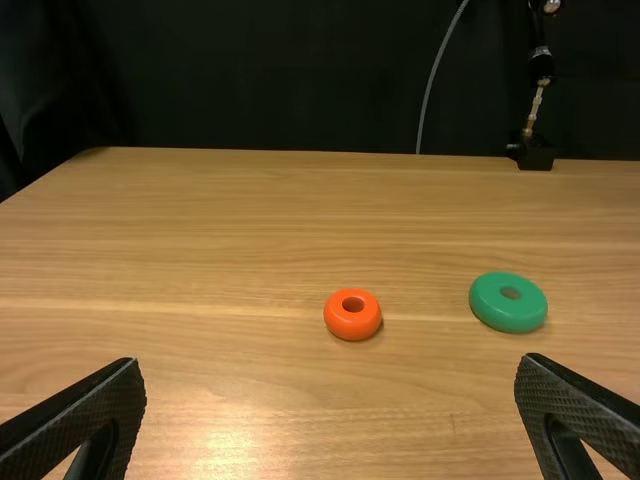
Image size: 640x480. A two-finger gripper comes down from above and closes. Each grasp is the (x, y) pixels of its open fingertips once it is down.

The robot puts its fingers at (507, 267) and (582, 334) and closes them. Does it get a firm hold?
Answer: No

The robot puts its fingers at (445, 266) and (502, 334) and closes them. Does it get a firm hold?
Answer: No

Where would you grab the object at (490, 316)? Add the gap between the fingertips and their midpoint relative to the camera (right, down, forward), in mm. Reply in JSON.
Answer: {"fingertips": [[456, 289], [558, 326]], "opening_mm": 79, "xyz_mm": [147, 56, 315]}

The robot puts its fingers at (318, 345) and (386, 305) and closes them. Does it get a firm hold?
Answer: Yes

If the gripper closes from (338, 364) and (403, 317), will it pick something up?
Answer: No

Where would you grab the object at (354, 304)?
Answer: [[310, 318], [393, 325]]

